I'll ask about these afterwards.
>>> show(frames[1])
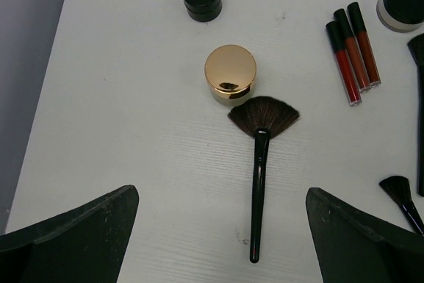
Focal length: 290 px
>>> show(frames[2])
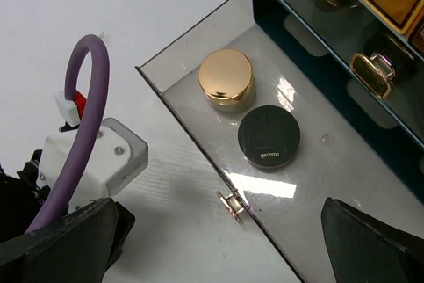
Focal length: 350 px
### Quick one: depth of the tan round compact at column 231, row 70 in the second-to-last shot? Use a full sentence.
Measured from the camera, the tan round compact at column 231, row 70 in the second-to-last shot is 299 millimetres away.

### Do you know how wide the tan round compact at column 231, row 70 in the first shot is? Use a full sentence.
Edge to edge, the tan round compact at column 231, row 70 in the first shot spans 53 millimetres.

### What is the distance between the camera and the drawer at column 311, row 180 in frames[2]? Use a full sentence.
The range from the camera to the drawer at column 311, row 180 in frames[2] is 360 millimetres.

